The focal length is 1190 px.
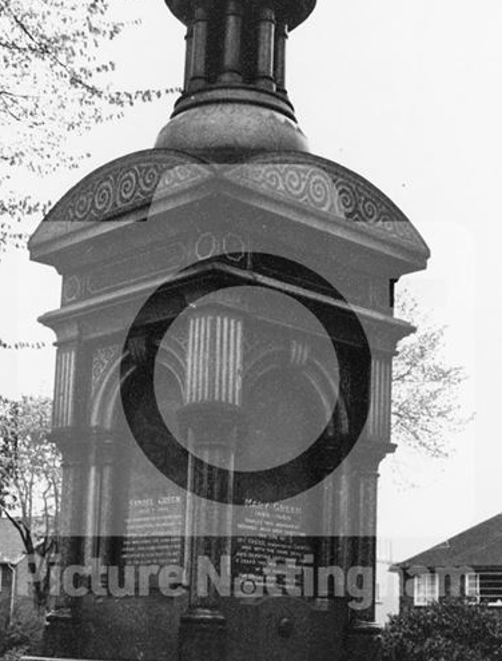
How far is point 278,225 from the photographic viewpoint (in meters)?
7.60

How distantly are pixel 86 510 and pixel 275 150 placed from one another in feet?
8.74

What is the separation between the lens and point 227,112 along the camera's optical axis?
26.6 ft

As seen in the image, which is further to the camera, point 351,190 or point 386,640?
point 386,640

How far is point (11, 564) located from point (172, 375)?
1931 inches

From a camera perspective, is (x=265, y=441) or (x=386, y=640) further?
(x=386, y=640)

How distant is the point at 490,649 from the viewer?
24.7 m

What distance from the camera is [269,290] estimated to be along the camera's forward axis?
24.8ft

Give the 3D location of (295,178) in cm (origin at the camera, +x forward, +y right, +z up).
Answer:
(765, 28, 97)

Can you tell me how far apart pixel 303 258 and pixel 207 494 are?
69.1 inches

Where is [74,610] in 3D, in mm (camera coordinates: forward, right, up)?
(7667, -1150, -1821)

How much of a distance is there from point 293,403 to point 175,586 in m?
1.52

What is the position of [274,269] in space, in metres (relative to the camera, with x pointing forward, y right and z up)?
(7.66, 0.15, 0.39)

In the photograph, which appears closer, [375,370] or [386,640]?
[375,370]

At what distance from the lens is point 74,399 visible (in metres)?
8.08

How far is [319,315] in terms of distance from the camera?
785 cm

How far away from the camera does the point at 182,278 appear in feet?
24.2

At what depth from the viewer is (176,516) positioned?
23.7 feet

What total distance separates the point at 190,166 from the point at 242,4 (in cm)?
168

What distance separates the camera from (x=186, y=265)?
745 cm

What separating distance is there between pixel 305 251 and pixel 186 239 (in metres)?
0.82
